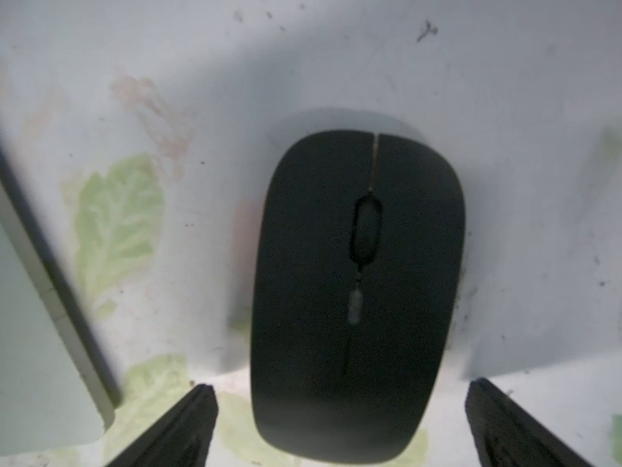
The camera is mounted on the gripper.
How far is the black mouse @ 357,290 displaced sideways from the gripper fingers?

For the black mouse @ 357,290: 0.6 centimeters right.

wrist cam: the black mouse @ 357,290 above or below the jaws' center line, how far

4.4 centimeters up in the tool frame.

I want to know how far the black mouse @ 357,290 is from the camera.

That's 7.2 centimeters.

